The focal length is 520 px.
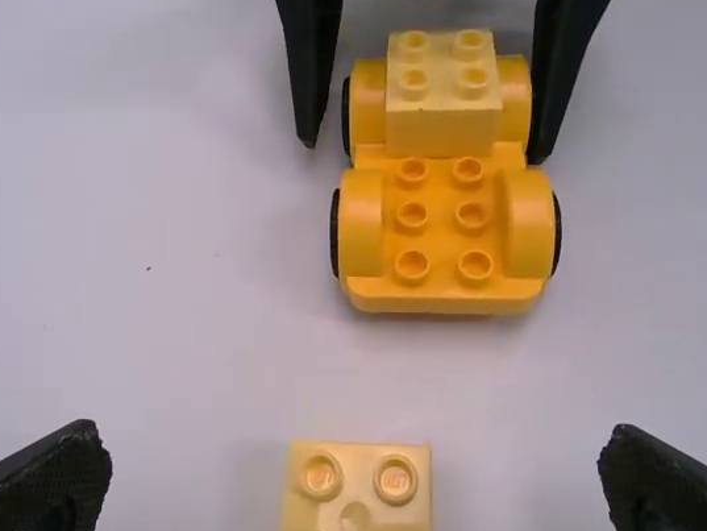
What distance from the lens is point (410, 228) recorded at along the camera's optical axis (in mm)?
136

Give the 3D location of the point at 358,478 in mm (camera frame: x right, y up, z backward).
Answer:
(1, -45, -109)

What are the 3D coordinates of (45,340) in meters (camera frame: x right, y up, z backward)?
(-0.094, -0.023, -0.155)

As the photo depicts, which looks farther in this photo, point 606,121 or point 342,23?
point 342,23

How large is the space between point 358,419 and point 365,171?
67mm

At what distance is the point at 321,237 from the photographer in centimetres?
16.7

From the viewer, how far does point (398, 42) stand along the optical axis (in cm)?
15.3

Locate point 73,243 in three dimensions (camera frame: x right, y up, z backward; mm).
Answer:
(-95, 8, -173)

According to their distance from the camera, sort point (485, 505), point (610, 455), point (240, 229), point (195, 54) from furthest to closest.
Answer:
point (195, 54) > point (240, 229) > point (485, 505) > point (610, 455)

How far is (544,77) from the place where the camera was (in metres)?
0.151

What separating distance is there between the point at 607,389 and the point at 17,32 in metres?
0.287

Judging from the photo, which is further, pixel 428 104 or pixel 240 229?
pixel 240 229

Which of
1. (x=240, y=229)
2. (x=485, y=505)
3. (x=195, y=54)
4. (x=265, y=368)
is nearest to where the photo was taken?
(x=485, y=505)

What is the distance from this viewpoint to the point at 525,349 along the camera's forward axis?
143mm

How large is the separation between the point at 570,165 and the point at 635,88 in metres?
0.048

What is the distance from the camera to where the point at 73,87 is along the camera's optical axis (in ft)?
0.705

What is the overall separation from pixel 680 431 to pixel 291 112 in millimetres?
161

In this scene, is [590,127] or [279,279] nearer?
[279,279]

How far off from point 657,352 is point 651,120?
9.0 cm

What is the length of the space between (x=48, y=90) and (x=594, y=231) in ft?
0.727

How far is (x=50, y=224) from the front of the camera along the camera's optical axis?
0.178 m

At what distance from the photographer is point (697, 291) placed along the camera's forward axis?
0.148 m

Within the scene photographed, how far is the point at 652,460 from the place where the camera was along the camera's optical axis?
3.13 inches
